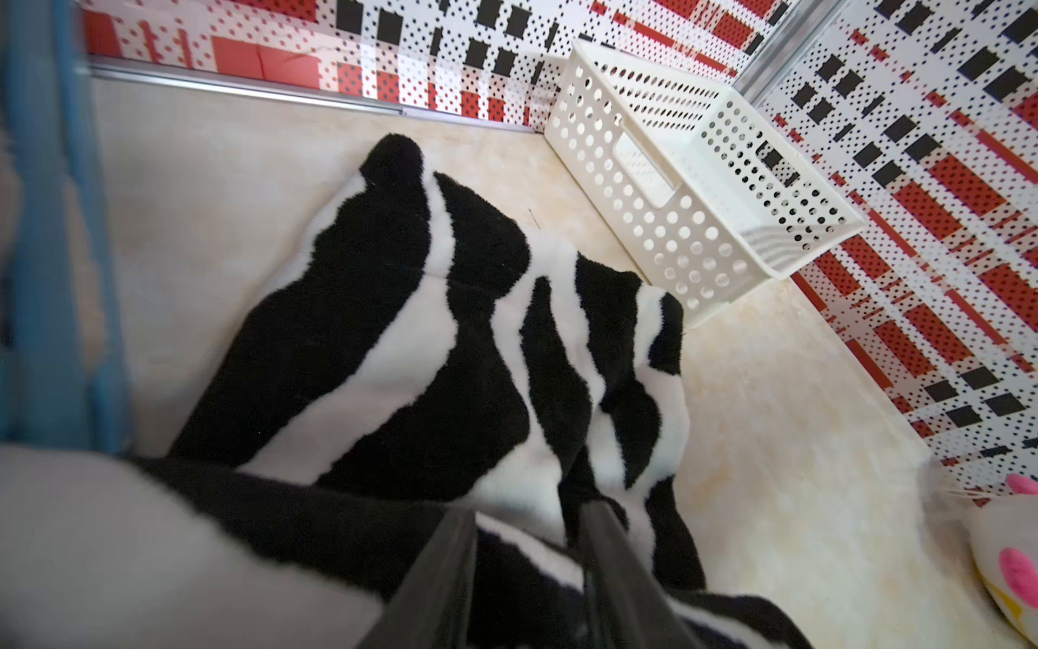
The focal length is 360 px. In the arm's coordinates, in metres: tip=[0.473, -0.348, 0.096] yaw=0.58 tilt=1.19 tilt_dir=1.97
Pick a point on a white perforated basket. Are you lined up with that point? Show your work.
White perforated basket: pixel (629, 150)
Going straight down, the gripper lands at: (446, 566)
Error right in the picture ≈ 0.096 m
Error up in the picture ≈ 0.268 m
Picture right, in the arm's axes = (cos(yaw), sin(yaw)) = (cos(0.58), sin(0.58)) = (0.836, 0.548)
Picture up, in the arm's axes = (-sin(yaw), cos(yaw)) = (-0.548, 0.836)
Move = error right * picture right + error up * picture up = 0.096 * (0.836, 0.548) + 0.268 * (-0.548, 0.836) = (-0.067, 0.277) m
Goal = tip + move = (0.473, -0.348) + (-0.067, 0.277) = (0.406, -0.071) m
Distance to move = sqrt((-0.067)^2 + 0.277^2) = 0.285 m
Lined up (within 0.02 m)? 0.285 >= 0.02, so no
